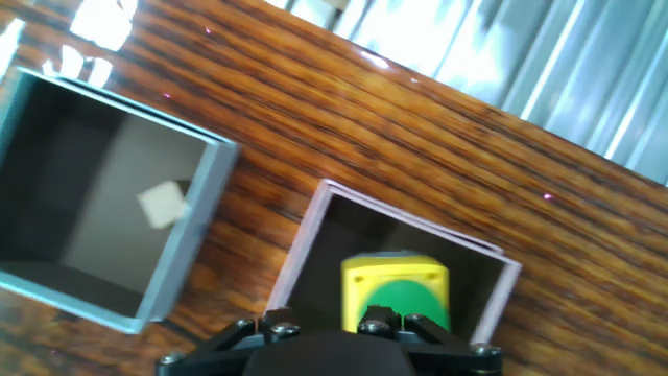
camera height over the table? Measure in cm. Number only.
39.9
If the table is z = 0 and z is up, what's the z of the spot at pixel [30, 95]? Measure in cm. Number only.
6.0
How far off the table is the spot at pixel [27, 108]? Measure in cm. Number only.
5.7
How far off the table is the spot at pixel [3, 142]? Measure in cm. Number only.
6.9
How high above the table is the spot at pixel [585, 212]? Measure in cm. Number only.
0.0
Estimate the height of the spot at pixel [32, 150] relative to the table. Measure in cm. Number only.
2.8
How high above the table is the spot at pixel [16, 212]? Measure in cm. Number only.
1.6
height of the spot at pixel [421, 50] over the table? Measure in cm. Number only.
0.0
